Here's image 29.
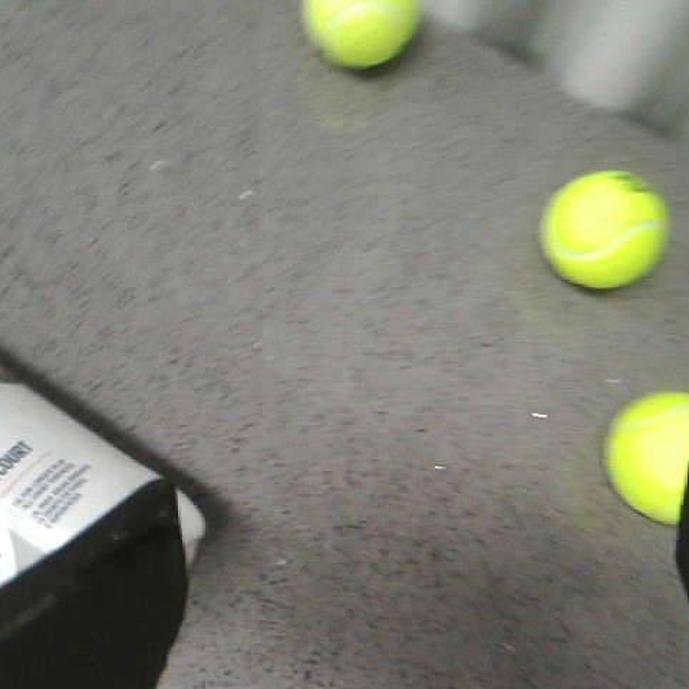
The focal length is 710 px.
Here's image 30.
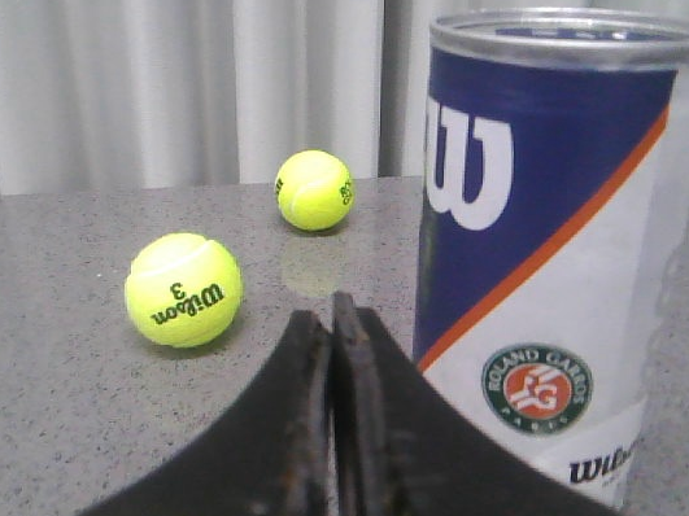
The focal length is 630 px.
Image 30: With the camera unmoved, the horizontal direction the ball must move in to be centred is right.
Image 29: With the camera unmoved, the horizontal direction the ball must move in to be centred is left.
